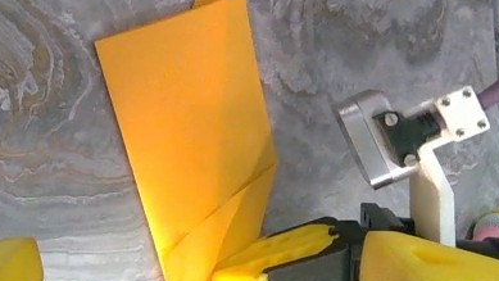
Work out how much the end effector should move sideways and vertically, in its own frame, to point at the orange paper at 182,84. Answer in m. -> left 0.007 m / down 0.039 m
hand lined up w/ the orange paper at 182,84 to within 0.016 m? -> no
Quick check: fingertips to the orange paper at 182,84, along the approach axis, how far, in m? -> 0.149 m
